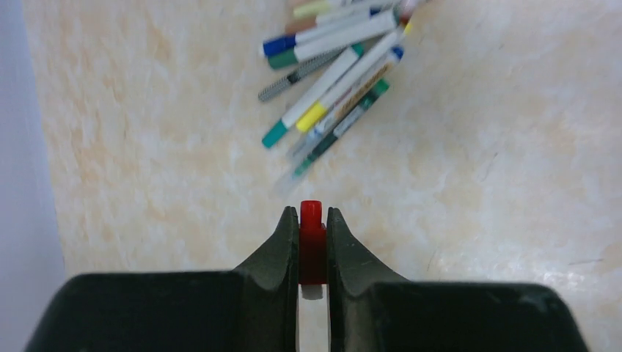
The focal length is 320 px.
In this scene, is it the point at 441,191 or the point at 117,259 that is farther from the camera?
the point at 117,259

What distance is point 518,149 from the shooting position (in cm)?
22.7

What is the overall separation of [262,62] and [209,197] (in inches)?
6.14

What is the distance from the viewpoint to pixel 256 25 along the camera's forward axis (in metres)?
0.295

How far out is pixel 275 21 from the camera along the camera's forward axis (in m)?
0.286

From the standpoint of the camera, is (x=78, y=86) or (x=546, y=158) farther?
(x=78, y=86)

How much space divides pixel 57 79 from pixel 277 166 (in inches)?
14.14

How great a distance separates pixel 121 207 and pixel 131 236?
41 millimetres

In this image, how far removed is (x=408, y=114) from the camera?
0.831ft

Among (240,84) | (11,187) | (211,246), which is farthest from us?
(11,187)

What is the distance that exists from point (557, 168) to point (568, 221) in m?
0.039

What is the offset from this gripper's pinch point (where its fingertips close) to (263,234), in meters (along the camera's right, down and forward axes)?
(-0.054, 0.041, 0.179)

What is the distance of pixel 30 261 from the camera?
47.4 cm

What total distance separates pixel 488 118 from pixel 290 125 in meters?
0.159

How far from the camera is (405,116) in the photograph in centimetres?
25.5

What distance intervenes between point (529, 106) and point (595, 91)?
0.037 meters

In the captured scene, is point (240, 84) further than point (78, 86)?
No

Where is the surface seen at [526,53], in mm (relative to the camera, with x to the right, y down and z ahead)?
(145, -85, 216)

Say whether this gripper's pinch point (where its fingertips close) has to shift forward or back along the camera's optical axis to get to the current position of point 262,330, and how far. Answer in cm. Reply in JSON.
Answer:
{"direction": "back", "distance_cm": 9.5}

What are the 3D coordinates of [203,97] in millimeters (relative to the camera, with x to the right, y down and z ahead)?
(-118, -82, 332)

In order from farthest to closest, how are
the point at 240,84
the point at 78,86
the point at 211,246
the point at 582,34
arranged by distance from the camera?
the point at 78,86, the point at 211,246, the point at 240,84, the point at 582,34

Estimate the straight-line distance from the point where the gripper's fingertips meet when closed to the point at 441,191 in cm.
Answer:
14.4

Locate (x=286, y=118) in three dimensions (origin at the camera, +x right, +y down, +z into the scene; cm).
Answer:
(-2.7, -5.1, 28.4)

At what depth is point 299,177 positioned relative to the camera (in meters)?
0.301

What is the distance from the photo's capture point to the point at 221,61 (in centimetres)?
31.6

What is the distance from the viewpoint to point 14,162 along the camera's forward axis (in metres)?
0.452

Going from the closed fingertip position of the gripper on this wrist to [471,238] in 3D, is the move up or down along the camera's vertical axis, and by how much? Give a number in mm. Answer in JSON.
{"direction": "down", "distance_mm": 30}
